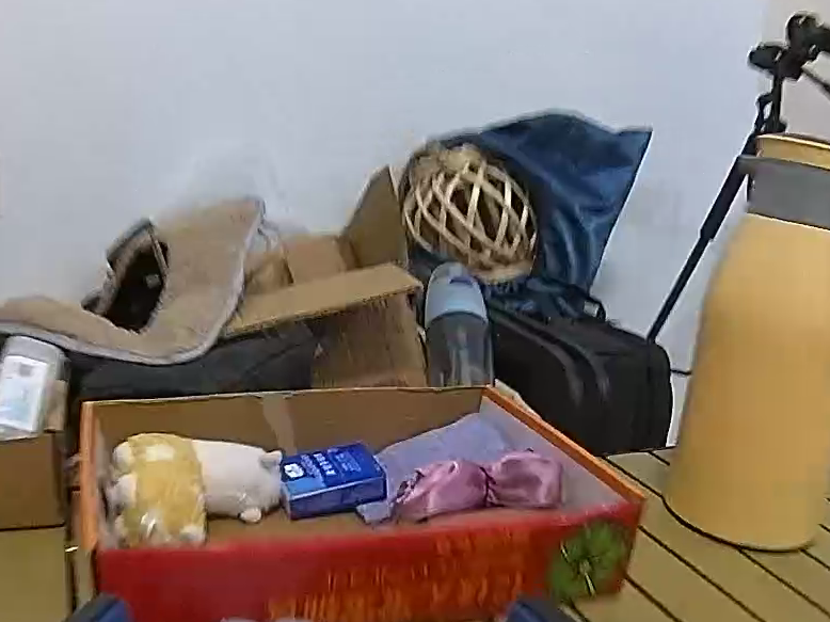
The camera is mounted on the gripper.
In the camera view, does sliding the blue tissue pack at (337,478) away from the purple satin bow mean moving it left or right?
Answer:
Left
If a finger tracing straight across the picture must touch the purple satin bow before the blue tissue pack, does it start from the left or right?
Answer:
Right
